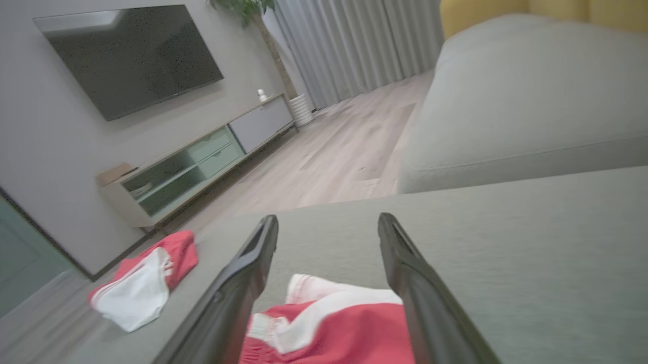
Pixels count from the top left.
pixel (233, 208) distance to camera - 1.76 m
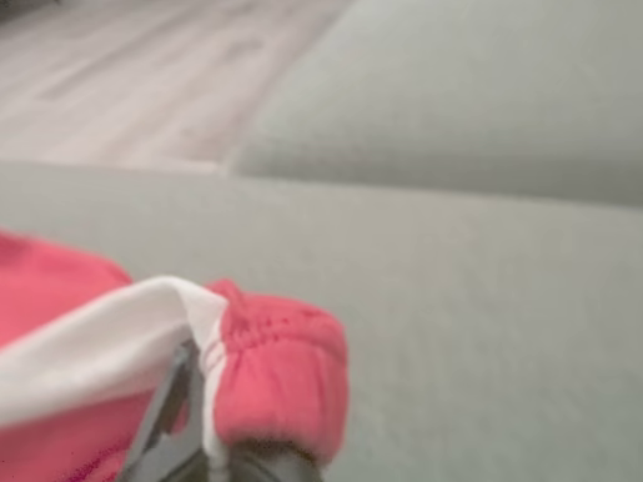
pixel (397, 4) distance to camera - 0.78 m
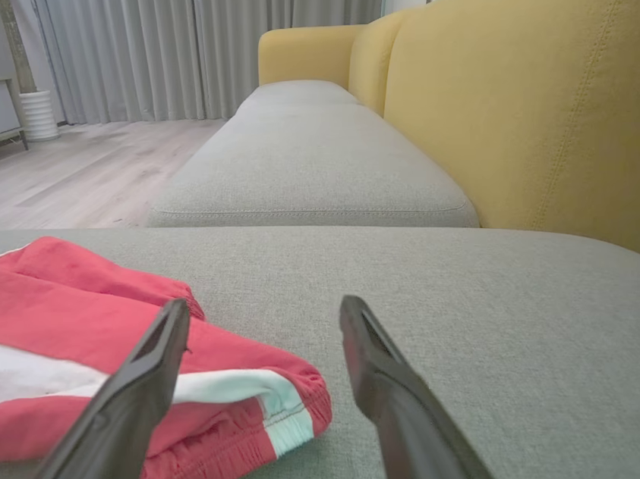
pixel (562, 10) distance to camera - 0.53 m
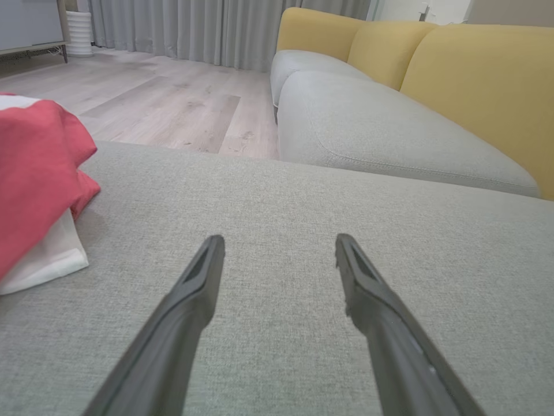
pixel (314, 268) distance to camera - 0.21 m
